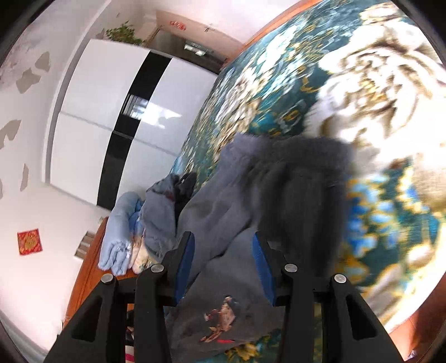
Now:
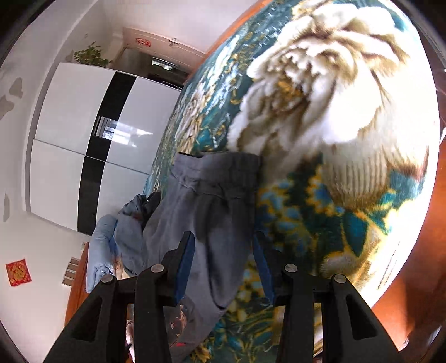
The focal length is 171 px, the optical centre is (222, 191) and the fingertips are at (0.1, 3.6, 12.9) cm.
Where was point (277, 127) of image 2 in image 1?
[365, 124]
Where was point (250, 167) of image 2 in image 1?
[345, 157]
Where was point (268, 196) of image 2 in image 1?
[361, 189]
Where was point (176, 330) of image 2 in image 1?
[211, 322]
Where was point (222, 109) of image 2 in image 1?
[289, 94]
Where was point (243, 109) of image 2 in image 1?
[322, 98]
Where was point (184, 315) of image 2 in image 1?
[230, 308]
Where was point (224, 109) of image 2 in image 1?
[294, 94]
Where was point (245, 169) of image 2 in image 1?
[340, 159]
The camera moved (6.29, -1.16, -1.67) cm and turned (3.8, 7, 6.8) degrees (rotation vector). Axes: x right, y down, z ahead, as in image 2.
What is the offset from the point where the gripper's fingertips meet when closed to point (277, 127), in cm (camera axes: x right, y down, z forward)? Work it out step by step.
In image 1: (365, 124)
Lens distortion: too large to triangulate
Depth by eye ≈ 14.2 cm
Right of the camera ≈ 5.0 cm
Down from the camera ≈ -5.8 cm
From the fingertips = (right, down, depth) − fingertips = (5.0, -5.8, 14.2) − (0.1, 3.6, 12.9) = (4.9, -9.4, 1.3) cm
Between the fingers? no
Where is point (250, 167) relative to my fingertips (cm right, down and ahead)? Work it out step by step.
In image 1: (345, 157)
Lens distortion: too large to triangulate
Depth by eye ≈ 15.3 cm
Right of the camera = (x − centre x) × depth ÷ focal length = (250 − 222) × 15.3 ÷ 171 = 2.5 cm
Down from the camera = (y − centre y) × depth ÷ focal length = (167 − 191) × 15.3 ÷ 171 = -2.1 cm
From the fingertips = (right, down, depth) − fingertips = (2.5, -2.1, 15.3) − (0.1, 3.6, 12.9) = (2.4, -5.7, 2.4) cm
Between the fingers? no
